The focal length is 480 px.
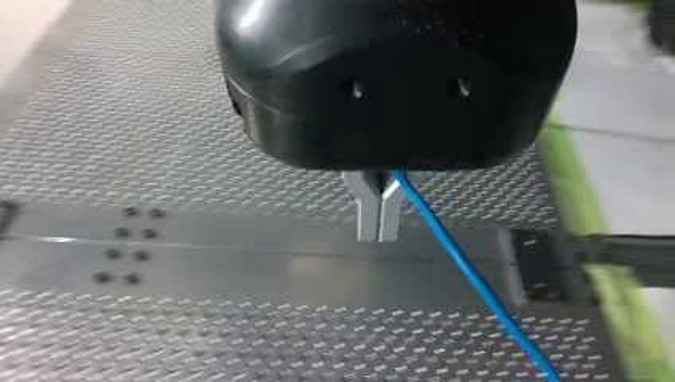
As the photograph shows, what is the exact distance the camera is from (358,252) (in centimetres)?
55.3

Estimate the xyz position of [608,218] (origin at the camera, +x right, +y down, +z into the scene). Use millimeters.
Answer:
(338, 16, 618)

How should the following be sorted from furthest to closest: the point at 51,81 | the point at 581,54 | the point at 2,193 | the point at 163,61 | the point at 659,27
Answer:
the point at 659,27, the point at 581,54, the point at 163,61, the point at 51,81, the point at 2,193

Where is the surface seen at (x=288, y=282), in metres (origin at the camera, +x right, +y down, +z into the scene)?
(-0.058, 0.082, 0.519)

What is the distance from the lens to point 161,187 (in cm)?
59.4

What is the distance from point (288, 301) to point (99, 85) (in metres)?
0.464

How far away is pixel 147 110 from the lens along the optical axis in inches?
27.05

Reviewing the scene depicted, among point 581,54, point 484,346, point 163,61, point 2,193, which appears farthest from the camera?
point 581,54

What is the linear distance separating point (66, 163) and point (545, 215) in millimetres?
607

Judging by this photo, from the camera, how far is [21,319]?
467mm

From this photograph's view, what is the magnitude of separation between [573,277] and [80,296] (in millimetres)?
530

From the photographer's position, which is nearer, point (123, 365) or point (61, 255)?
point (123, 365)

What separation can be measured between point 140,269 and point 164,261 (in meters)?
0.025

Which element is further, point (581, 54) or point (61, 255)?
point (581, 54)

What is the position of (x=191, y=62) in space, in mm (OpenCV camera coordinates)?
(-241, -229, 774)

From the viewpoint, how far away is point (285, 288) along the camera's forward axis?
0.514 meters

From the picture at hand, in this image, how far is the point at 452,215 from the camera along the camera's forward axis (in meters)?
0.601

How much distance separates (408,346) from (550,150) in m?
0.385

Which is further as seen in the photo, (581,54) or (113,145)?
(581,54)

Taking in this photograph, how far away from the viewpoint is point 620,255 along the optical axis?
1.906ft

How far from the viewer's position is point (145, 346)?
46.0 cm

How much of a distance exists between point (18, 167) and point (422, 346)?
52.7 centimetres

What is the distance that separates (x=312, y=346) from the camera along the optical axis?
47.4 cm
